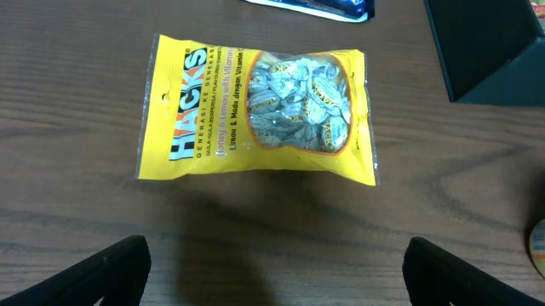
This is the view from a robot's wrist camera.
> The bag seen at x=250, y=110 — how much sideways and how much up or down to line up (millimeters)? Leave out the unit. Positive means right and down.
[-15, -16]
> How far is the bag seen at x=250, y=110 in front of your fingers, counting only the direction they point (millimeters)? Leave out the unit.
109
